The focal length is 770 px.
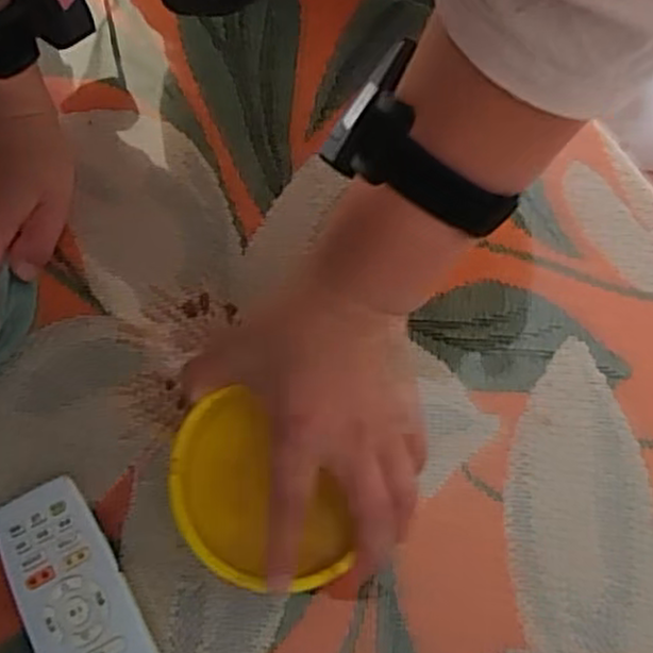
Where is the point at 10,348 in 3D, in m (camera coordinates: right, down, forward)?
(-0.180, 0.012, 0.435)

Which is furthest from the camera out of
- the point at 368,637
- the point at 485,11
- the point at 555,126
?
the point at 368,637

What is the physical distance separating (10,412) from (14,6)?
0.219 meters

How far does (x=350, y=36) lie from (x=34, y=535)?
35.2 cm

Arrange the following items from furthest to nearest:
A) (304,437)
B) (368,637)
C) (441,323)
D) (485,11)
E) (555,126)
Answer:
(441,323), (368,637), (304,437), (555,126), (485,11)

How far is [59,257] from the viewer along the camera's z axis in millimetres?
455

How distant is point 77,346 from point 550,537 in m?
0.281

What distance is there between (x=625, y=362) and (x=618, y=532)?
0.091 meters

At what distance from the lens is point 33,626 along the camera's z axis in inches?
14.83

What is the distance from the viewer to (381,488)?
1.151 feet

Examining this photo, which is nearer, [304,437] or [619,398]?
[304,437]

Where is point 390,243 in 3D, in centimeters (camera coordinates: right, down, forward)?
(2.7, -3.6, 32.7)

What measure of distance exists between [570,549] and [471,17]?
0.269 metres

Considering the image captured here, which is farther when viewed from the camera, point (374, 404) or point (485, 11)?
point (374, 404)

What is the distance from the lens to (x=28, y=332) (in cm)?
44.2

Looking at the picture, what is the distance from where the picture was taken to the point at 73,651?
373 millimetres

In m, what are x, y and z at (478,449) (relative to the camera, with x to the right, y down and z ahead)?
(0.081, 0.066, 0.420)

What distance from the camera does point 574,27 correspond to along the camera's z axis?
10.29 inches

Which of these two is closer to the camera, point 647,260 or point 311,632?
point 311,632

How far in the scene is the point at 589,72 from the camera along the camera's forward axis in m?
0.271

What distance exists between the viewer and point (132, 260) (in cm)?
45.8

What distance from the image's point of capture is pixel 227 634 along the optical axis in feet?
1.295

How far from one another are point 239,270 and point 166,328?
2.13 inches
